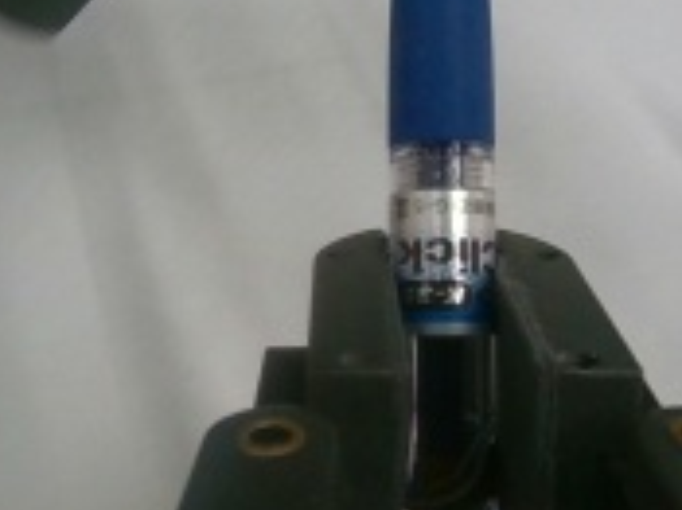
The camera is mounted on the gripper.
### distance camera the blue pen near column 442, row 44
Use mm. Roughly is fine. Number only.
88

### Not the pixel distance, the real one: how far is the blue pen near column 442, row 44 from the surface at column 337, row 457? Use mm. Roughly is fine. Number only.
45

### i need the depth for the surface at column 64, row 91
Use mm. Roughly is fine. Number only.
259

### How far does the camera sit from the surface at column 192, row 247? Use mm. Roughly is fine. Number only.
228

